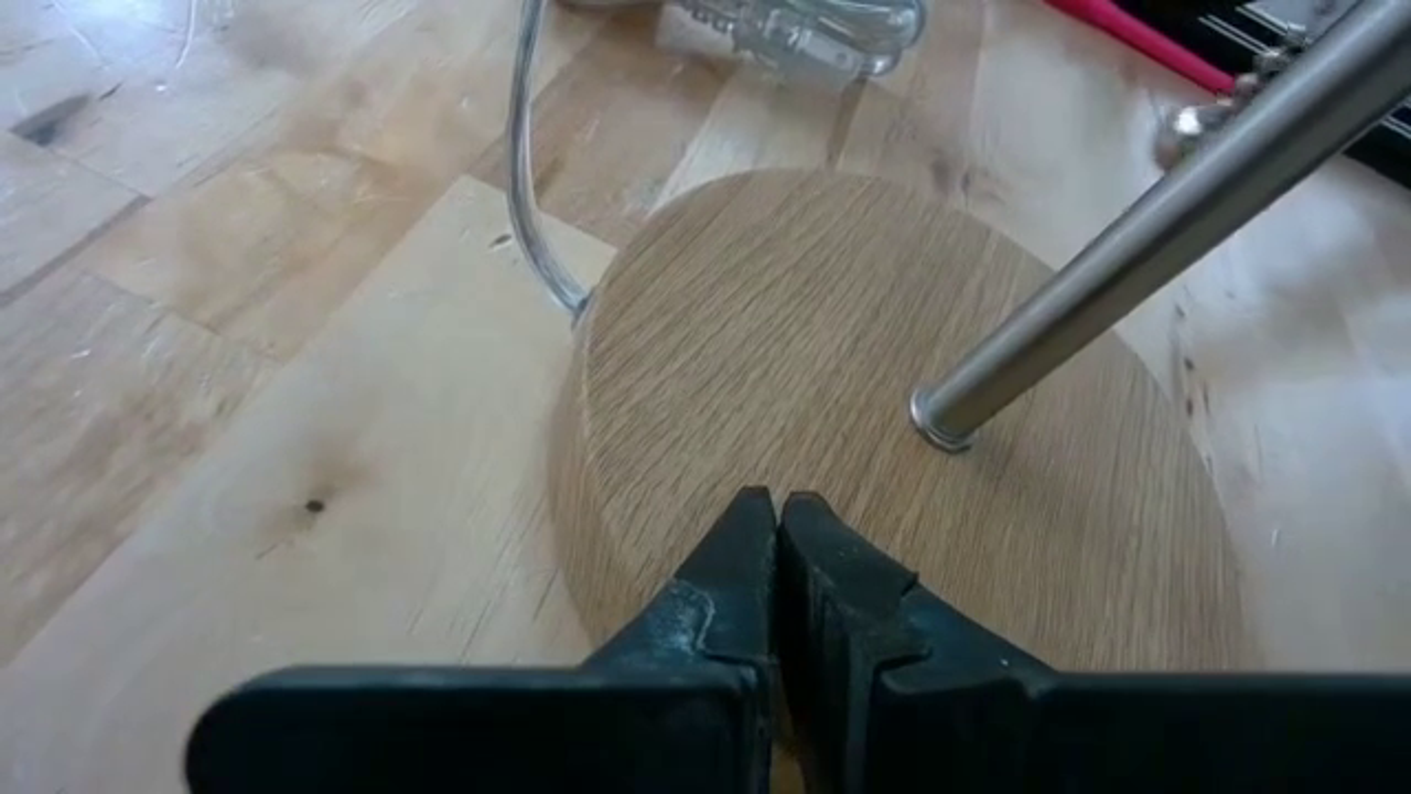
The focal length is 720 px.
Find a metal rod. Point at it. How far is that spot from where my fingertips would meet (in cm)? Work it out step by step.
Where the fingertips would meet: at (776, 527), depth ≈ 11.0 cm
Metal rod: at (1345, 84), depth ≈ 8.0 cm
Ahead = object depth − fingertip depth = 8.0 − 11.0 = -3.0 cm
Right of the fingertips ≈ 6.2 cm
Down from the fingertips ≈ -5.5 cm
Total distance = √(ahead² + right² + down²) = √((-3.0)² + 6.2² + (-5.5)²) = 8.8 cm
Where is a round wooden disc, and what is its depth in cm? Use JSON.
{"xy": [805, 287], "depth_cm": 14.8}
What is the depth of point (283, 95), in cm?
15.8
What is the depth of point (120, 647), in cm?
9.9
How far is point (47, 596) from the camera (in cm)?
10.0
